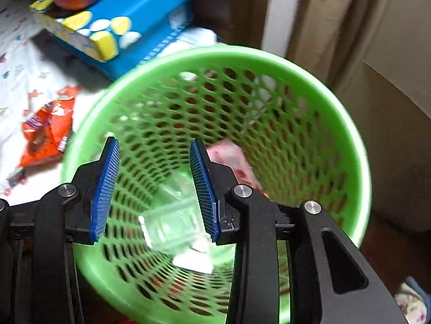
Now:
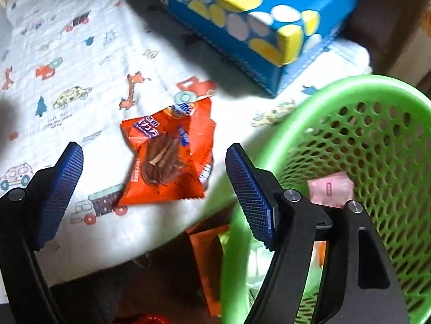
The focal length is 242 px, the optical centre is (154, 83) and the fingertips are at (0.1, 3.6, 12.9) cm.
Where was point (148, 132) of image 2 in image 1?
[35, 126]
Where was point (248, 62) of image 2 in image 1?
[98, 65]
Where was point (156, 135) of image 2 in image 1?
[38, 125]
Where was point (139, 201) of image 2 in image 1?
[29, 169]
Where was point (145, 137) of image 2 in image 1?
[33, 129]
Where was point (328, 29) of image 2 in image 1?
[149, 25]
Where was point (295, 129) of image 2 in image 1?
[104, 104]
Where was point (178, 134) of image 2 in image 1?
[47, 120]
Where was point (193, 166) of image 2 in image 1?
[53, 138]
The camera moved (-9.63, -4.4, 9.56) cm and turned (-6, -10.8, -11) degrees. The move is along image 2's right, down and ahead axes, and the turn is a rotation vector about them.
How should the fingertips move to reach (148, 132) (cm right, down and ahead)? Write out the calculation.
Match in image 1: (35, 126)
Lens distortion: too large to triangulate
Depth ~ 20.5 cm
Right of the camera = (x - centre x) * depth / focal length = (148 - 154) * 20.5 / 242 = -0.5 cm
Down from the camera = (y - centre y) * depth / focal length = (132 - 83) * 20.5 / 242 = 4.2 cm
Offset = (right, down, depth) - fingertips = (-0.5, 4.2, 20.5) - (0.1, 3.6, 12.9) = (-0.6, 0.6, 7.6) cm
If I closed now, would that point be between the fingertips? no
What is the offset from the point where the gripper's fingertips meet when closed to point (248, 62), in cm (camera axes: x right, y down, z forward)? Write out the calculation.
Match in image 1: (98, 65)
Lens distortion: too large to triangulate
Depth ~ 21.9 cm
Right of the camera ~ 9.0 cm
Down from the camera ~ -2.1 cm
Offset = (right, down, depth) - fingertips = (9.0, -2.1, 21.9) - (0.1, 3.6, 12.9) = (8.9, -5.7, 9.0) cm
If I closed now, would that point be between the fingertips? no
